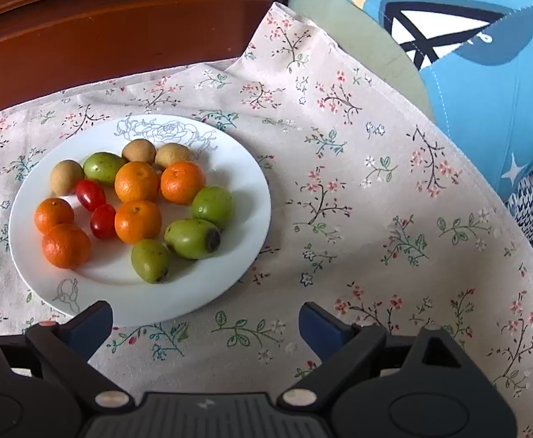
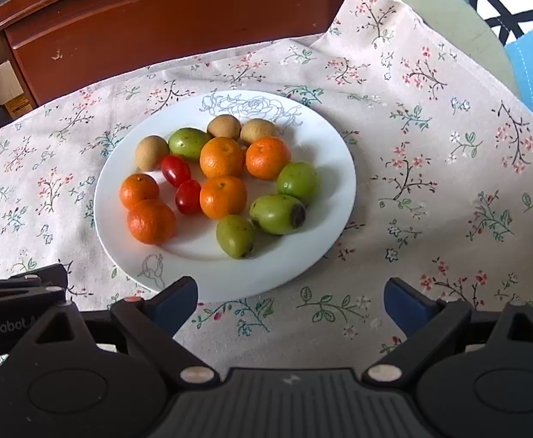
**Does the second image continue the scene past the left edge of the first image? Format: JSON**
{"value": "yes"}

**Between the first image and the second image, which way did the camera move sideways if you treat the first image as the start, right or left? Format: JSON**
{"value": "left"}

